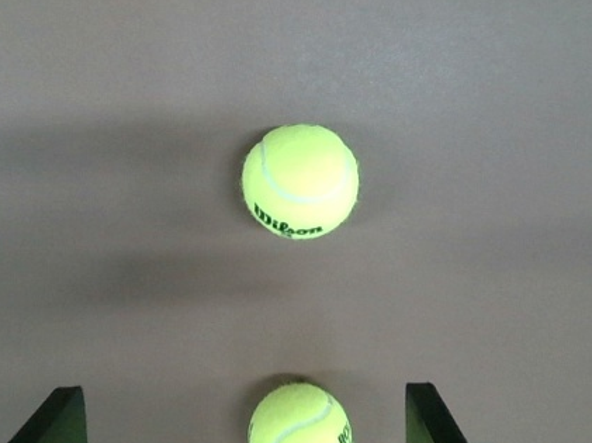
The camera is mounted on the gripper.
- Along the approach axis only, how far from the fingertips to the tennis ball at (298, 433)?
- 15.4cm
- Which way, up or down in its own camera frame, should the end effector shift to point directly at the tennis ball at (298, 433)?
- down
